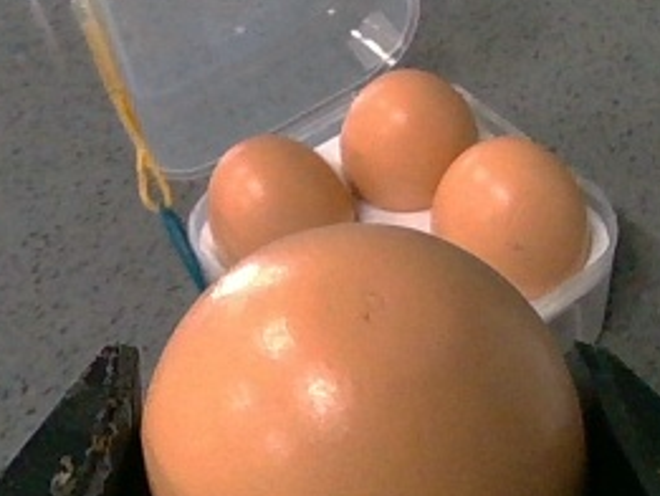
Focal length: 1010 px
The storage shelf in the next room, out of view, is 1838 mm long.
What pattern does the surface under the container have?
Dark speckles
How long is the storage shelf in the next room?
1838 mm
Find out if the spot at column 324, row 456 is farther than 4 cm from the camera
Answer in JSON.
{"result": true}
How far does the egg at pixel column 360, row 471 lie from the point of view of this shot? I need it in centimetres. Round it. Answer in JSON.
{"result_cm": 8}
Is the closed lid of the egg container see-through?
It's see-through, but open, not closed.
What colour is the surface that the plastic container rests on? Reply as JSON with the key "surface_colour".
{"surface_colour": "grey"}
